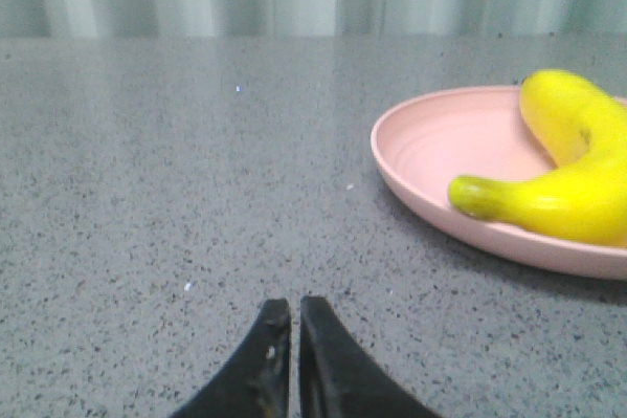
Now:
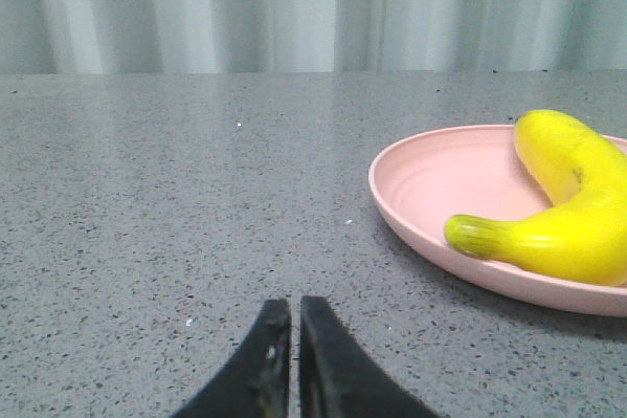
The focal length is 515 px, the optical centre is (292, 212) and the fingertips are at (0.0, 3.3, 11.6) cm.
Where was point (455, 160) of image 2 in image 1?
[459, 124]
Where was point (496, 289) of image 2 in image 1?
[499, 253]
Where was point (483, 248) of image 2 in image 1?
[487, 210]
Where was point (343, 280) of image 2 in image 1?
[344, 245]
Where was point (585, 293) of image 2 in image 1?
[590, 256]
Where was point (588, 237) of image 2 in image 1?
[595, 198]
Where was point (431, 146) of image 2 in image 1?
[435, 109]
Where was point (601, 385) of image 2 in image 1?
[605, 348]
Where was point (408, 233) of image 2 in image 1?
[411, 196]
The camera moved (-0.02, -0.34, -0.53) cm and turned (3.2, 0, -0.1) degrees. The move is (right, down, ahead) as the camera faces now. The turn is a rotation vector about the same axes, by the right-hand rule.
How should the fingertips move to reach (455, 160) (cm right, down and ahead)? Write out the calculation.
Match in image 1: (459, 124)
Lens distortion: small
With the camera's turn undone = (459, 124) rotated by (-3.2, 0, 0.1) degrees = (458, 154)
Parallax in y = 154 − 160 = -6 px, too small to triangulate
Depth by eye ≈ 35.0 cm
Right of the camera = (x − centre x) × depth ÷ focal length = (455 − 292) × 35.0 ÷ 515 = 11.1 cm
Down from the camera = (y − centre y) × depth ÷ focal length = (160 − 212) × 35.0 ÷ 515 = -3.5 cm
From the fingertips = (right, down, depth) − fingertips = (11.1, -3.5, 35.0) − (0.0, 3.3, 11.6) = (11.1, -6.8, 23.4) cm
If I closed now, would that point be between the fingertips? no
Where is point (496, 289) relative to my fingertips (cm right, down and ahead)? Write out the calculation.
Match in image 1: (499, 253)
Lens distortion: small
With the camera's turn undone = (499, 253) rotated by (-3.2, 0, 0.1) degrees = (500, 282)
Parallax in y = 282 − 289 = -7 px, too small to triangulate
Depth by eye ≈ 22.0 cm
Right of the camera = (x − centre x) × depth ÷ focal length = (496 − 292) × 22.0 ÷ 515 = 8.7 cm
Down from the camera = (y − centre y) × depth ÷ focal length = (289 − 212) × 22.0 ÷ 515 = 3.3 cm
From the fingertips = (right, down, depth) − fingertips = (8.7, 3.3, 22.0) − (0.0, 3.3, 11.6) = (8.7, 0.0, 10.4) cm
If I closed now, would that point be between the fingertips? no
